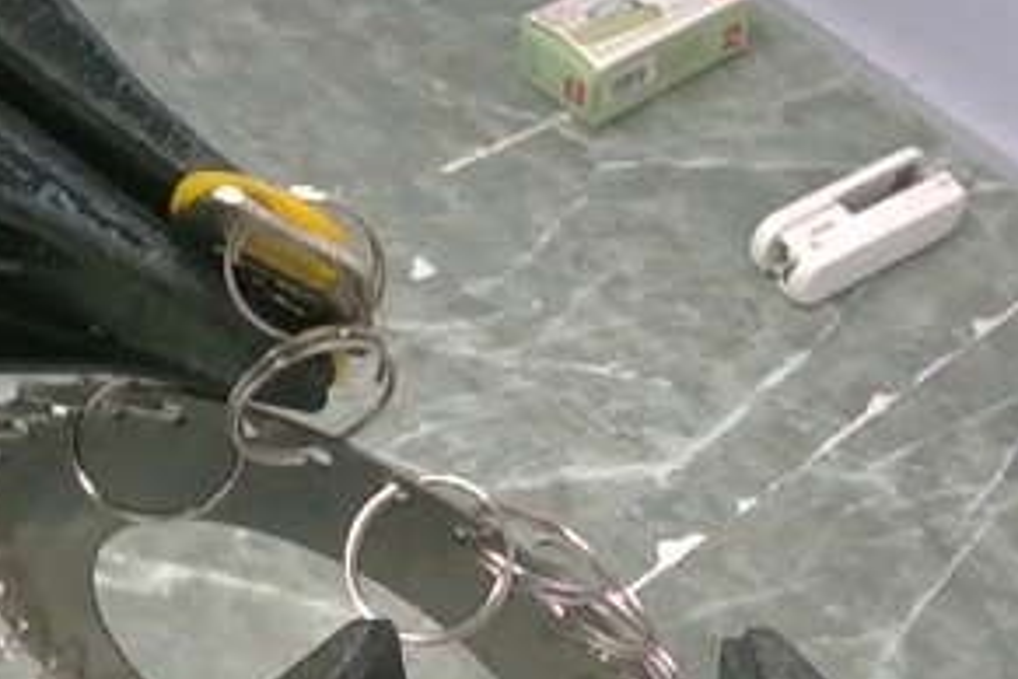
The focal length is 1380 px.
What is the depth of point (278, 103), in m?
0.665
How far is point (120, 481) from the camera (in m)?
0.195
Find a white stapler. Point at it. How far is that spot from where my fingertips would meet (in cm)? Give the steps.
Where the fingertips would meet: at (585, 639), depth ~ 14.9 cm
White stapler: at (886, 211), depth ~ 61.7 cm
Ahead = object depth - fingertip depth = 61.7 - 14.9 = 46.8 cm
Right of the fingertips ~ 12.5 cm
Down from the fingertips ~ -13.9 cm
Distance = sqrt(ahead**2 + right**2 + down**2) = sqrt(46.8**2 + 12.5**2 + (-13.9)**2) = 50.4 cm
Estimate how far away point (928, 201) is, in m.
0.626
